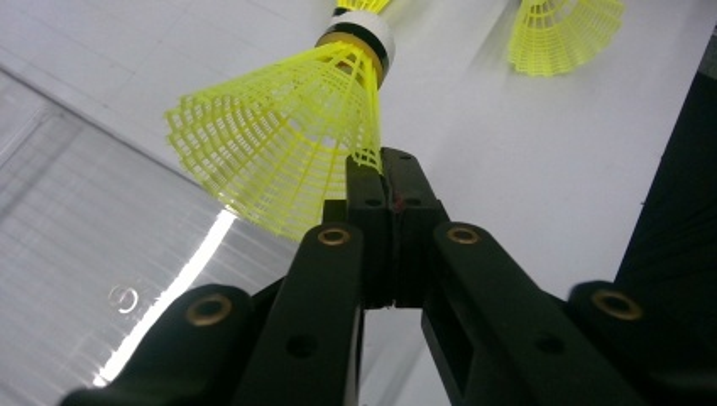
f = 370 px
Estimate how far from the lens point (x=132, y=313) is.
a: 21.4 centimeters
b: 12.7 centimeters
a

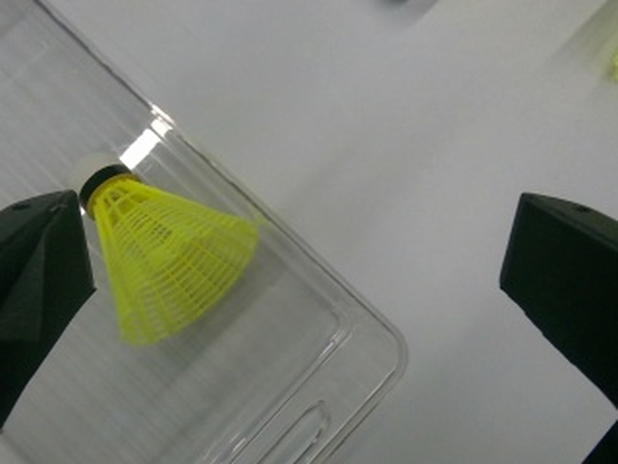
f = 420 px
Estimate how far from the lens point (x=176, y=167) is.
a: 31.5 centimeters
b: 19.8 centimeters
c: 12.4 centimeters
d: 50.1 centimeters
b

